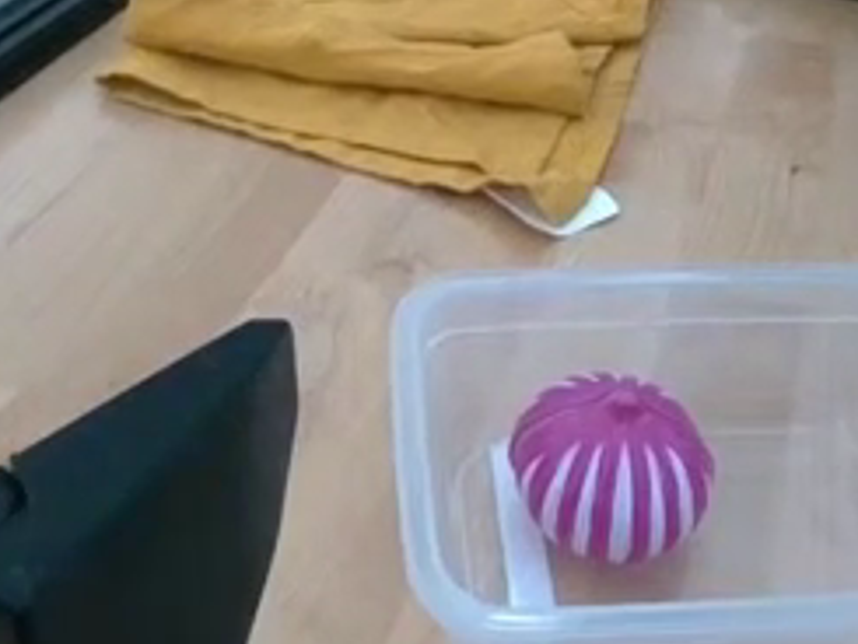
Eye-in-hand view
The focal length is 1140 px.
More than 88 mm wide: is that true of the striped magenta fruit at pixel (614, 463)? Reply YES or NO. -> NO
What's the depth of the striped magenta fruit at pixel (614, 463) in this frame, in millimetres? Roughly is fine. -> 304 mm
